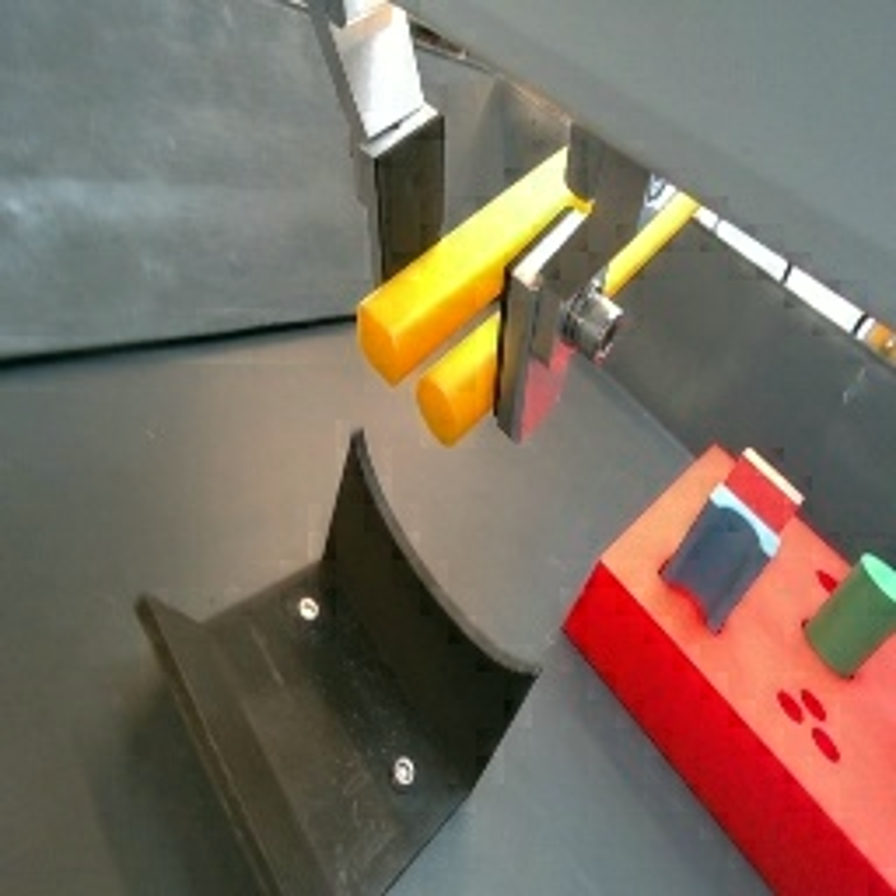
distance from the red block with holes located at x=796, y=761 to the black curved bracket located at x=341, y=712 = 22.9 cm
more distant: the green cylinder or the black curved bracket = the green cylinder
